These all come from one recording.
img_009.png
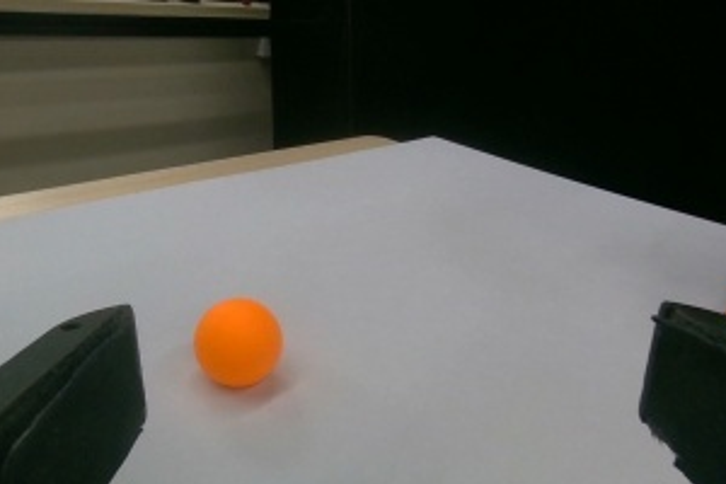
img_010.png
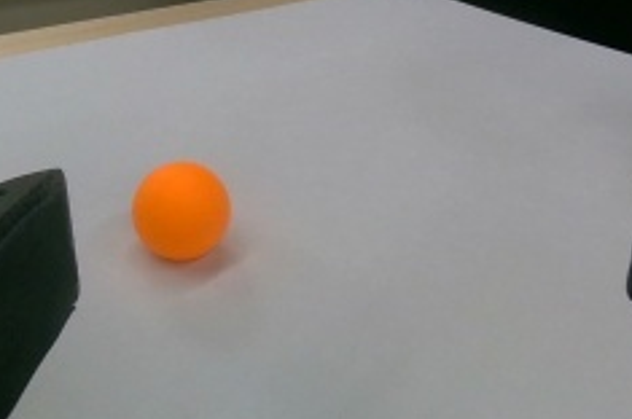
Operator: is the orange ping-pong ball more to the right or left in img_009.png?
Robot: Left
